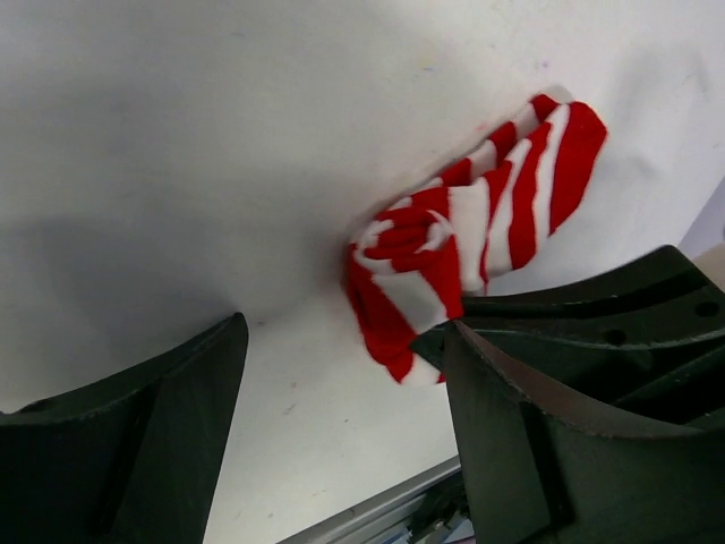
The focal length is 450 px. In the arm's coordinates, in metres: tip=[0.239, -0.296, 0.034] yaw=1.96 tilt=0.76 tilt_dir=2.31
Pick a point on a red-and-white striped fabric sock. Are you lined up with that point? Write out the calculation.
Red-and-white striped fabric sock: at (482, 218)
Spot straight below the gripper: (301, 292)
Error right in the picture ≈ 0.077 m
Error up in the picture ≈ 0.012 m
Picture right, in the arm's axes = (cos(yaw), sin(yaw)) = (cos(1.96), sin(1.96)) = (-0.379, 0.925)
Picture up, in the arm's axes = (-sin(yaw), cos(yaw)) = (-0.925, -0.379)
Move = error right × picture right + error up × picture up = 0.077 × (-0.379, 0.925) + 0.012 × (-0.925, -0.379) = (-0.040, 0.067) m
Goal = tip + move = (0.239, -0.296) + (-0.040, 0.067) = (0.199, -0.229) m
Length of the move = √((-0.040)² + 0.067²) = 0.078 m
Lined up (within 0.02 m)? 0.078 ≥ 0.02, so no
